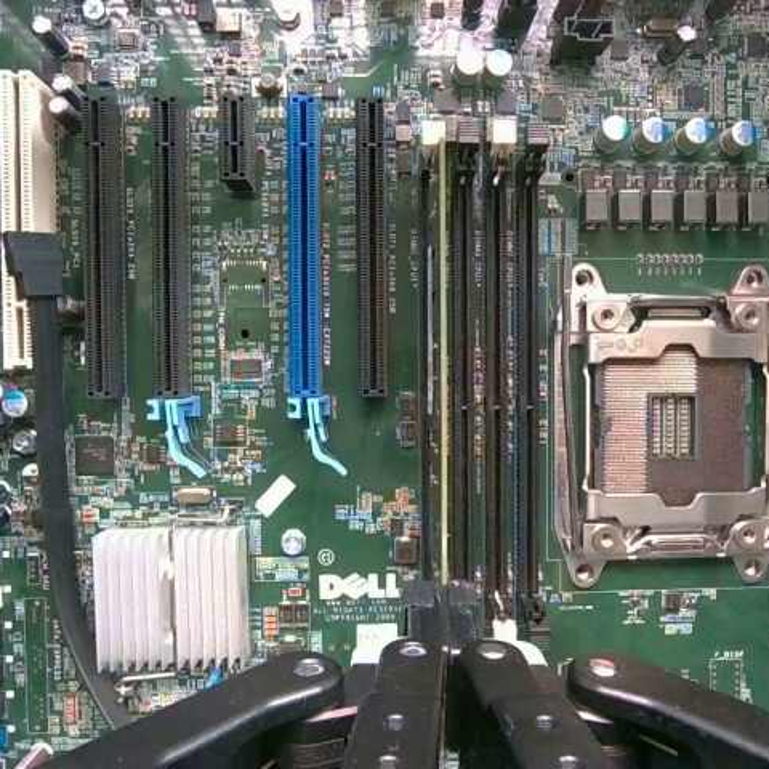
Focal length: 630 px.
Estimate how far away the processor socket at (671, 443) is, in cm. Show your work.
Physical span: about 8.3 cm
Edge pixels: (669, 297), (674, 556)
Apparent span = sqrt((674 - 669)^2 + (556 - 297)^2) = 259 px
Depth = focal length * physical span / apparent span = 630 * 8.3 / 259 = 20.2 cm
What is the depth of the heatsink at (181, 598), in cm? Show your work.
Physical span: about 4.4 cm
Edge pixels: (94, 601), (246, 596)
Apparent span = sqrt((246 - 94)^2 + (601 - 596)^2) = 152 px
Depth = focal length * physical span / apparent span = 630 * 4.4 / 152 = 18.2 cm
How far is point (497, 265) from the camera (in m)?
0.199
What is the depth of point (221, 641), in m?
0.190
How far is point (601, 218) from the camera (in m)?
0.195
